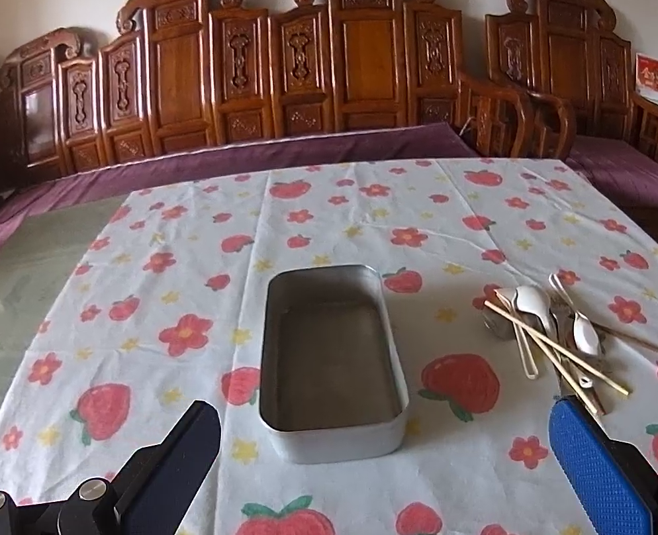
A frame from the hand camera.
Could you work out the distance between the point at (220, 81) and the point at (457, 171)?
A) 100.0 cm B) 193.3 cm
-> A
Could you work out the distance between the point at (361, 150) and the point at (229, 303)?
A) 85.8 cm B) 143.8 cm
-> A
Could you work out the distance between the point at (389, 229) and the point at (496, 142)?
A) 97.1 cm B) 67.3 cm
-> B
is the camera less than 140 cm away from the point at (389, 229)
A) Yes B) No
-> A
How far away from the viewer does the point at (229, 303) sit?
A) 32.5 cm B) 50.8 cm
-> B
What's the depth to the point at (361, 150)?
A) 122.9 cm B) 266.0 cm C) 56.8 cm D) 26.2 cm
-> A
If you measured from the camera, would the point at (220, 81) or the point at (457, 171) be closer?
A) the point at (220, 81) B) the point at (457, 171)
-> B
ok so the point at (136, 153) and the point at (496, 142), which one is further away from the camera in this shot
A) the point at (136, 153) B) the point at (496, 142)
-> A
